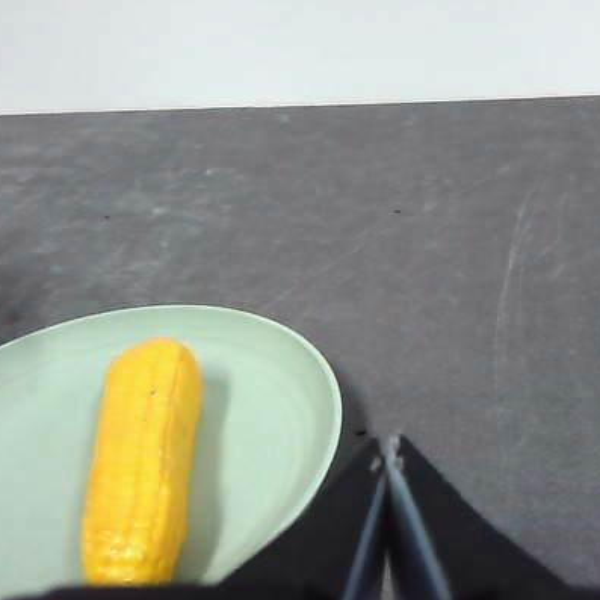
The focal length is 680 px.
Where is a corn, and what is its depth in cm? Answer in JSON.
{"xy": [136, 510], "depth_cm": 23.6}
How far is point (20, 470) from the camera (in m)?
0.30
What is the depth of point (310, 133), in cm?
68.7
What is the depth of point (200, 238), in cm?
50.0
